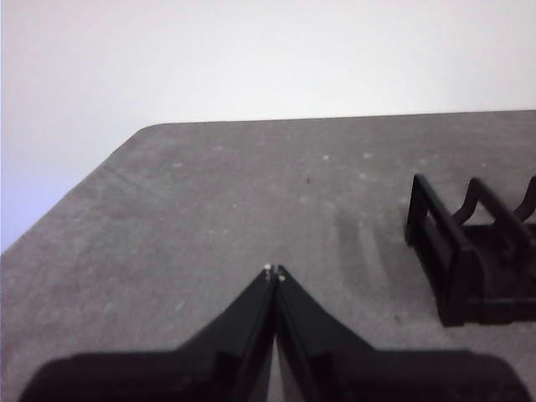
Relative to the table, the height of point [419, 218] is 0.038 meters.
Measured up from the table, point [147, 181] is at 0.000 meters.
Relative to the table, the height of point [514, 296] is 0.023 meters.
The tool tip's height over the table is 0.160 meters.
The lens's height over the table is 0.250 meters.
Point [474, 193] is 0.062 meters above the table.
